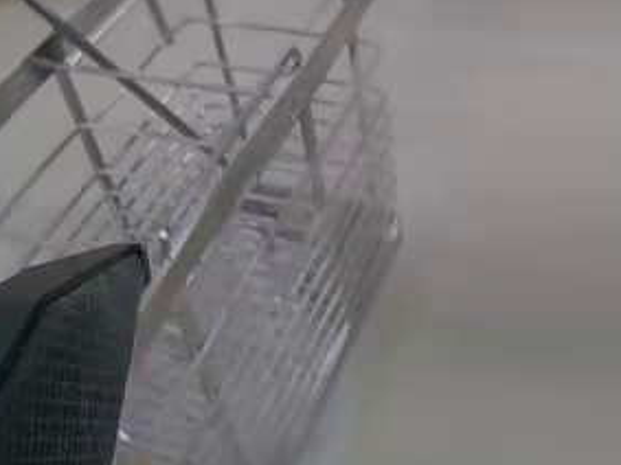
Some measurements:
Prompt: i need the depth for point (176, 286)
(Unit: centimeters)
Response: 19.0

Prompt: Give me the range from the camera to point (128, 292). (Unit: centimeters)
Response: 9.8

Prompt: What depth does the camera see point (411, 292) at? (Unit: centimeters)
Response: 34.8

